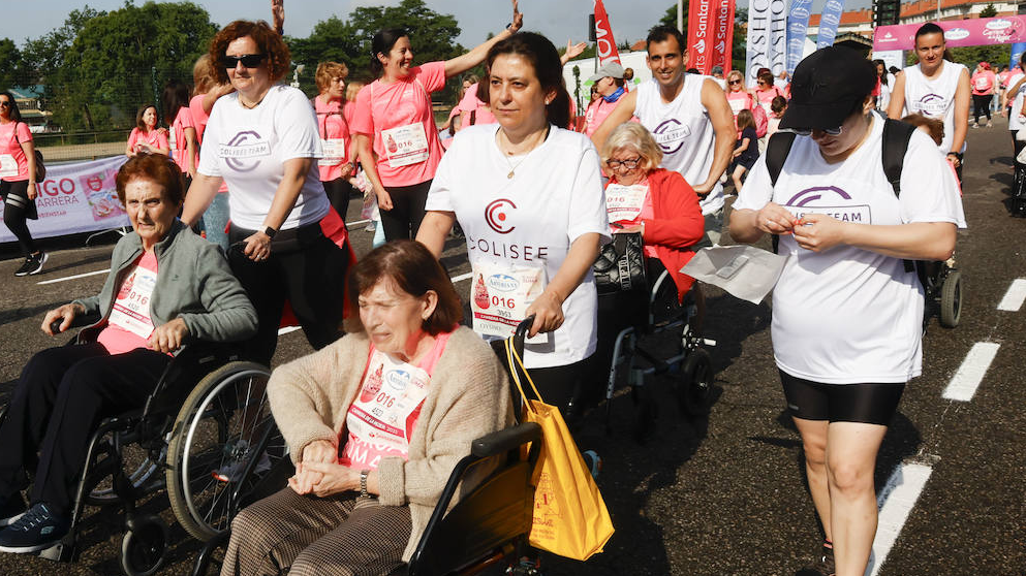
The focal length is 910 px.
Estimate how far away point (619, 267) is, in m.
4.445
